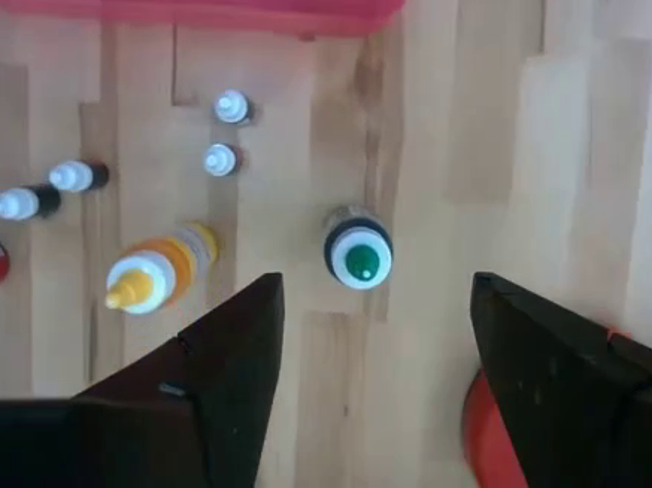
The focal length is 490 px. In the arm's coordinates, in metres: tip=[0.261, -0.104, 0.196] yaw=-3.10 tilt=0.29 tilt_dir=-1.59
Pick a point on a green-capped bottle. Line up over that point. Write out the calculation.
Green-capped bottle: pixel (357, 254)
Spot straight below the gripper: (362, 242)
Gap right in the image ≈ -0.002 m
Gap up in the image ≈ -0.005 m
Image right, in the arm's axes = (cos(yaw), sin(yaw)) = (cos(-3.10), sin(-3.10)) = (-0.999, -0.042)
Image up, in the arm's axes = (-sin(yaw), cos(yaw)) = (0.042, -0.999)
Move = gap right × image right + gap up × image up = -0.002 × (-0.999, -0.042) + (-0.005) × (0.042, -0.999) = (0.002, 0.005) m
Target = tip + move = (0.261, -0.104) + (0.002, 0.005) = (0.263, -0.099) m
Distance to move = √(0.002² + 0.005²) = 0.005 m
Lined up before the move (within 0.02 m)? 0.005 < 0.02, so yes
